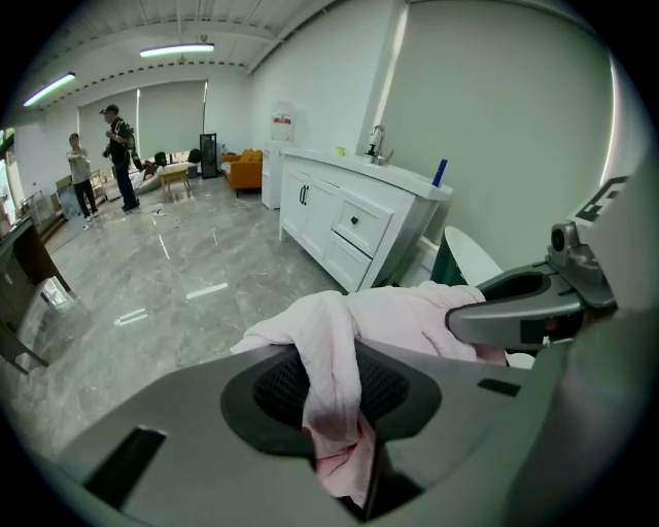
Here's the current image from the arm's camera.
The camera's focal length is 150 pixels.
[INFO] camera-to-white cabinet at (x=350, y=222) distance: 0.71 m
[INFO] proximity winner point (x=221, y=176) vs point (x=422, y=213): point (x=422, y=213)
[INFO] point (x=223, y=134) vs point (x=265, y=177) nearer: point (x=265, y=177)
